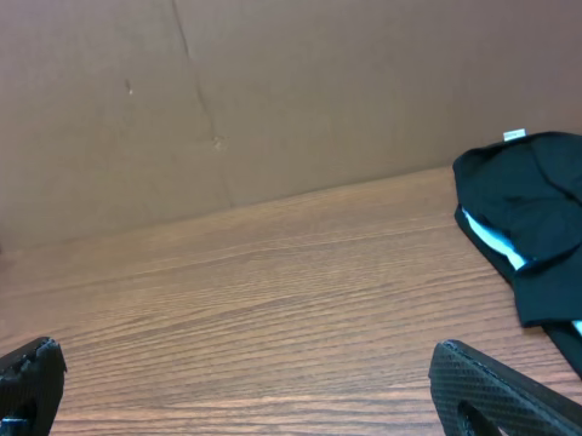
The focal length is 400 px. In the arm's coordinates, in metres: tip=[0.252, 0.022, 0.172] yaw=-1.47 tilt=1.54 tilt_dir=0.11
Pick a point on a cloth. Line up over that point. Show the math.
Cloth: at (547, 183)
Where the gripper would land: below the image
Offset right in the image ≈ 0.282 m
Offset up in the image ≈ 0.310 m
Image right, in the arm's axes = (cos(yaw), sin(yaw)) = (cos(-1.47), sin(-1.47)) = (0.101, -0.995)
Image up, in the arm's axes = (-sin(yaw), cos(yaw)) = (0.995, 0.101)
Move = offset right * image right + offset up * image up = 0.282 * (0.101, -0.995) + 0.310 * (0.995, 0.101) = (0.337, -0.249) m
Goal = tip + move = (0.252, 0.022) + (0.337, -0.249) = (0.589, -0.227) m
Length of the move = sqrt(0.337^2 + (-0.249)^2) = 0.419 m
Lined up to begin with (within 0.02 m)? 0.419 >= 0.02, so no
